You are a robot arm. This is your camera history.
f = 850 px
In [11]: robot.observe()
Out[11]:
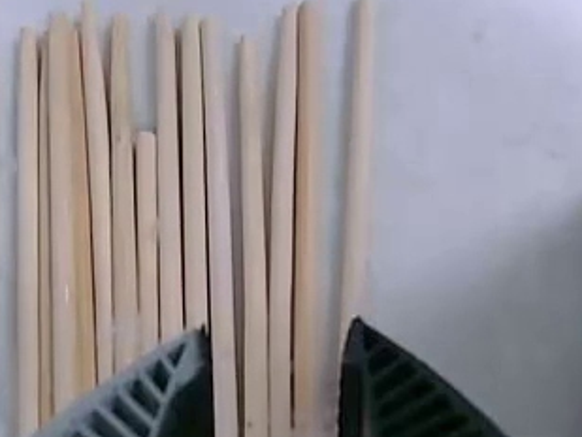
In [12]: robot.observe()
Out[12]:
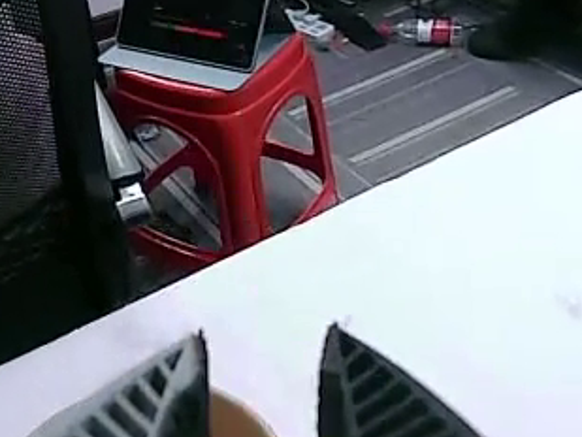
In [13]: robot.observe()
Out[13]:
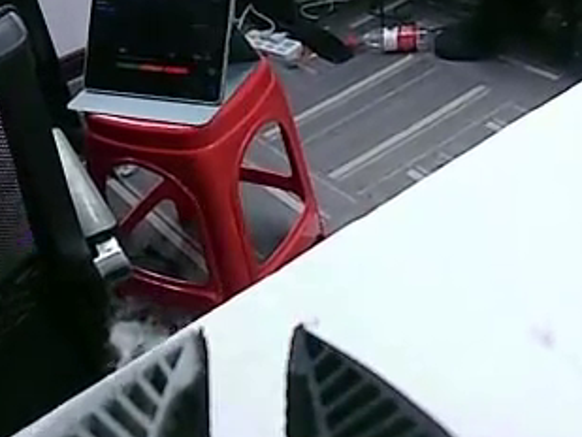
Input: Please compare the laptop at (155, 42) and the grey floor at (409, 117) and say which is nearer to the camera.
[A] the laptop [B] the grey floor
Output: A
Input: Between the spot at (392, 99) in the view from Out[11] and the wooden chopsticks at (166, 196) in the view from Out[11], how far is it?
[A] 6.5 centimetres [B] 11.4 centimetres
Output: A
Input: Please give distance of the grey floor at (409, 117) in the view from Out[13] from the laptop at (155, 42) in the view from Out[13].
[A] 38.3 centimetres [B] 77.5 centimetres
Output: B
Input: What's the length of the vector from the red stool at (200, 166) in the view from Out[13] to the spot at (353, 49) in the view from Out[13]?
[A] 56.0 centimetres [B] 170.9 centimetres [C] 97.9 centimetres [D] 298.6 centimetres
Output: C
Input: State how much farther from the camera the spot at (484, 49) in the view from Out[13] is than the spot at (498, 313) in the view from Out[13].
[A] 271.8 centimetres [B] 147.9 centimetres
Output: B
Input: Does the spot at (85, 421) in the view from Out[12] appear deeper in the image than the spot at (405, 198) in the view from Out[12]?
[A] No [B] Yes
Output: A
